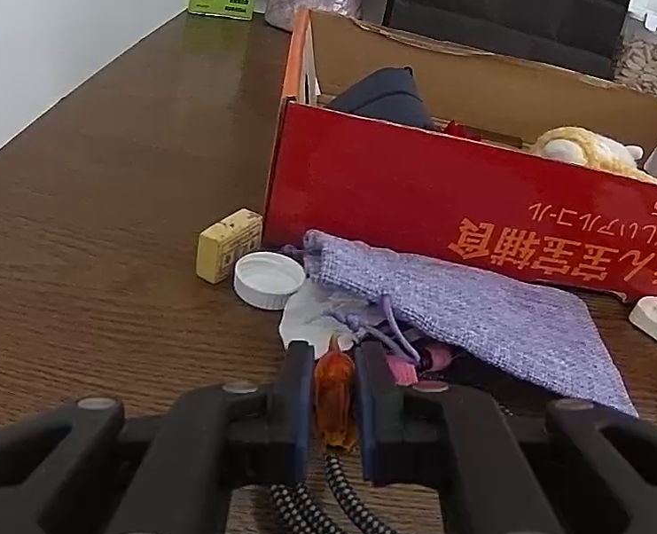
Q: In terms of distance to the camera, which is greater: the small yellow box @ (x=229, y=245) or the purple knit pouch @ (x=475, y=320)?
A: For the small yellow box @ (x=229, y=245) versus the purple knit pouch @ (x=475, y=320), the deeper object is the small yellow box.
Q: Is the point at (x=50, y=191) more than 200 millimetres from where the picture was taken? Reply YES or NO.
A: YES
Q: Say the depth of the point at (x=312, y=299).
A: The point at (x=312, y=299) lies at roughly 249 millimetres from the camera.
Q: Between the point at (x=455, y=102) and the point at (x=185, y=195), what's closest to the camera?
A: Of the point at (x=455, y=102) and the point at (x=185, y=195), the camera is closer to the point at (x=185, y=195).
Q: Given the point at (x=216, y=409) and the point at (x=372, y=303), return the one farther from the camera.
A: From the camera's viewpoint, the farther of the point at (x=216, y=409) and the point at (x=372, y=303) is the point at (x=372, y=303).
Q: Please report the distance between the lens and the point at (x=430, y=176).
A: Relative to the camera, the point at (x=430, y=176) sits at a depth of 281 millimetres.
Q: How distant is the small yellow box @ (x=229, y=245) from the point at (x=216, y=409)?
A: The real-world distance between the point at (x=216, y=409) and the small yellow box @ (x=229, y=245) is approximately 180 millimetres.
